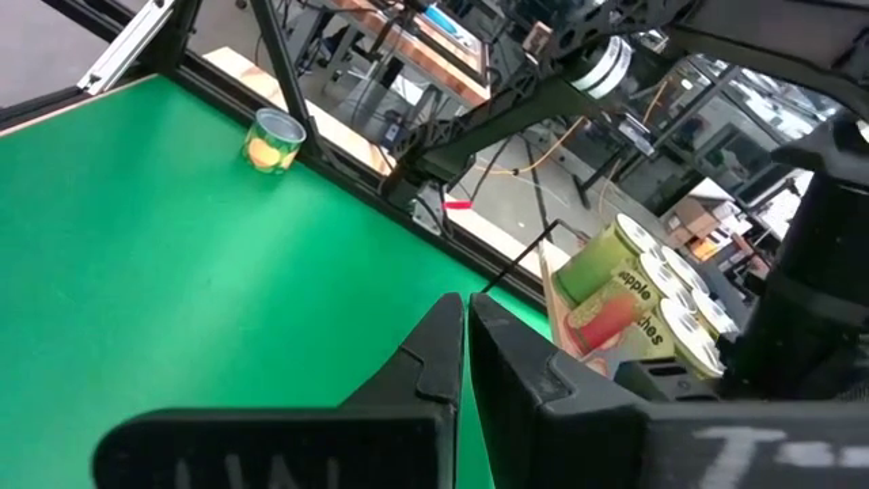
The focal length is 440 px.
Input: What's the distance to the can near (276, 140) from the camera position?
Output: approximately 540 millimeters
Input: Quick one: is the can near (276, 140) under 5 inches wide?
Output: yep
